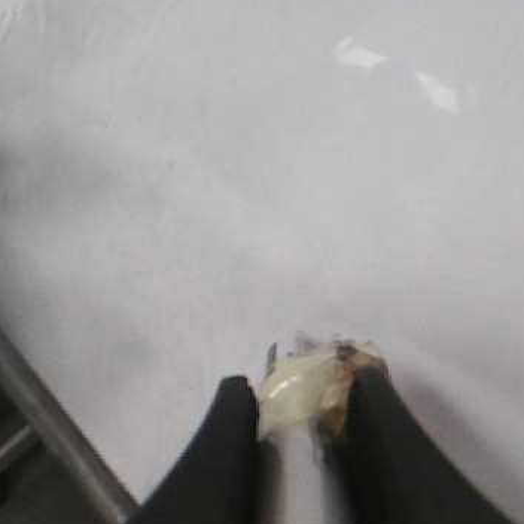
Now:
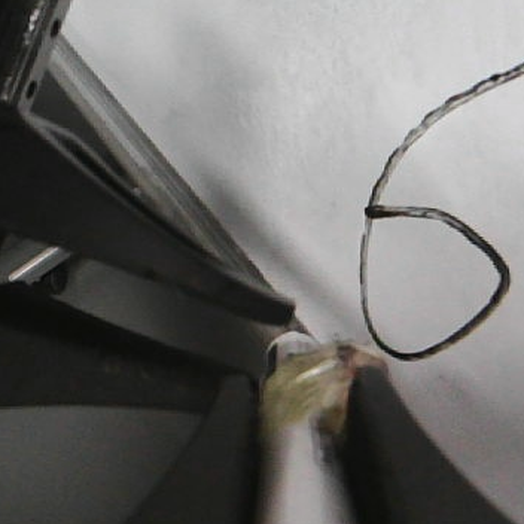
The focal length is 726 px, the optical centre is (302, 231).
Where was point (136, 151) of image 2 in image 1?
[22, 387]
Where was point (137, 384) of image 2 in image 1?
moved
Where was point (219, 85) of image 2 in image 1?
[89, 326]
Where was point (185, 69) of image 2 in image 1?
[60, 312]
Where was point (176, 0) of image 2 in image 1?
[49, 253]
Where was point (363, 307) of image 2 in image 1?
out of view
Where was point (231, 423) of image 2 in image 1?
on the gripper
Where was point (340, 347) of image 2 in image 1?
on the gripper
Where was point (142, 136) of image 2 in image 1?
[27, 373]
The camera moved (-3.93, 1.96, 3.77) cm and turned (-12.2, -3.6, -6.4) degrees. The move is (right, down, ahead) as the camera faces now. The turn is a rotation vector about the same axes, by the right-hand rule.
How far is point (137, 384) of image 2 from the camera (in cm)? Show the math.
Match in image 1: it moved, so can't triangulate
Depth ≈ 15.0 cm
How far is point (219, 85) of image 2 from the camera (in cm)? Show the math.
Match in image 1: (89, 326)
Lens distortion: small
Corrected for the turn = (89, 326) rotated by (12.2, 3.6, 6.4) degrees = (138, 149)
Parallax in x = 138 − 219 = -81 px
Pixels from centre = 138 − 302 = -164 px
Depth = (focal length × move right − pixels from centre × move ahead) / parallax = (726 × (-3.93) − (-164) × 3.77) / (-81) = (-2853.18 − (-618.28)) / (-81) = -2234.9 / (-81) = 27.6 cm
